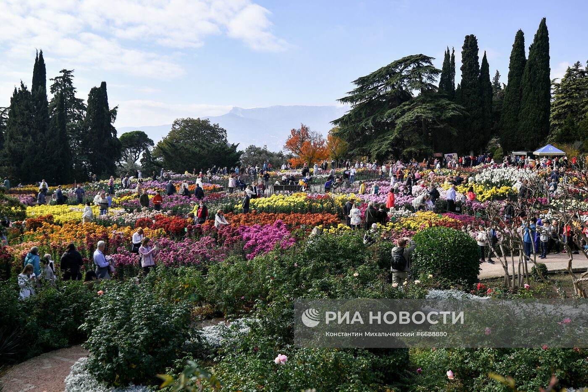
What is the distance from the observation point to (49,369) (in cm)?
620

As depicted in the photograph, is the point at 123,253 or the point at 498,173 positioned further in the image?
the point at 498,173

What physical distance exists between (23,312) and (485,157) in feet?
101

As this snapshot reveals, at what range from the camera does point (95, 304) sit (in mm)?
6430

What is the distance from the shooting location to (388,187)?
2292cm

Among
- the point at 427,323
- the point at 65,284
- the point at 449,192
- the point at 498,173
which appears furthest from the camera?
the point at 498,173

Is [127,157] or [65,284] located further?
[127,157]

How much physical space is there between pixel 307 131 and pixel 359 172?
110 ft

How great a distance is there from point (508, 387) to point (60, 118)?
40.2 metres

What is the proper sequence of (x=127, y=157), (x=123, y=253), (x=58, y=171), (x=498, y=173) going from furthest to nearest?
(x=127, y=157) > (x=58, y=171) > (x=498, y=173) > (x=123, y=253)

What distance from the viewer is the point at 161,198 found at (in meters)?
18.3

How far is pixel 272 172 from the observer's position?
126 feet

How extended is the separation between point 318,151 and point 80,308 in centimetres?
4776

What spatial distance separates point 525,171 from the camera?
2077 cm

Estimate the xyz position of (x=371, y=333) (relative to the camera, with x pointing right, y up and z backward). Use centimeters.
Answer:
(95, -168, -544)

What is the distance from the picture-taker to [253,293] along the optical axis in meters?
7.67

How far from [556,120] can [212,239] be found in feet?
113

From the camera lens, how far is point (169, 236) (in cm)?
1384

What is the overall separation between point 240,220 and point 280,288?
8652 millimetres

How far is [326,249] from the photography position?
30.8 feet

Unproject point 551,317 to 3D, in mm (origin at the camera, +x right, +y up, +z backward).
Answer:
(3057, -1437, -5289)

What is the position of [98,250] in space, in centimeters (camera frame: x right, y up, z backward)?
(-421, -117, -960)

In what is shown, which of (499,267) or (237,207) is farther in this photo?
(237,207)
